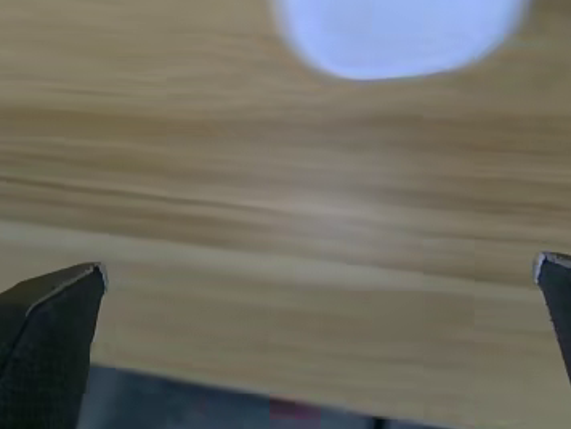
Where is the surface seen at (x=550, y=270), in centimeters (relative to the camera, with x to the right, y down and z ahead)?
(4.3, 0.9, 10.3)

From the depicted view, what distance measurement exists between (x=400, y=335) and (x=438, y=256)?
3.1 cm

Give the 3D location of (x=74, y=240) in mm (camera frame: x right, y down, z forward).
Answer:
(-81, 10, 239)

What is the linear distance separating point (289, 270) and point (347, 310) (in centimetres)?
2.4

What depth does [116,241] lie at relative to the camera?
23.6 cm

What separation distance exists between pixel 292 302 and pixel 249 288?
0.054 feet

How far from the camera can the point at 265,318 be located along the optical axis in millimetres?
227

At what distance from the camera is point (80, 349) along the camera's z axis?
9.3cm

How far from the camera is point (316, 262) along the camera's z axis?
219mm

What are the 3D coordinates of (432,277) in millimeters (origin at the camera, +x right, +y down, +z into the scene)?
(48, 21, 208)

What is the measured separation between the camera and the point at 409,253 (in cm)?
20.8

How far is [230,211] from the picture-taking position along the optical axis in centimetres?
22.1

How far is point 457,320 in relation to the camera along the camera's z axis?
0.684ft

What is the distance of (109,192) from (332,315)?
0.303 ft

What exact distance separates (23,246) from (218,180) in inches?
3.51

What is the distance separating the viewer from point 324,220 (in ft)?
0.698

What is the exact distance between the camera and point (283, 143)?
0.206 meters
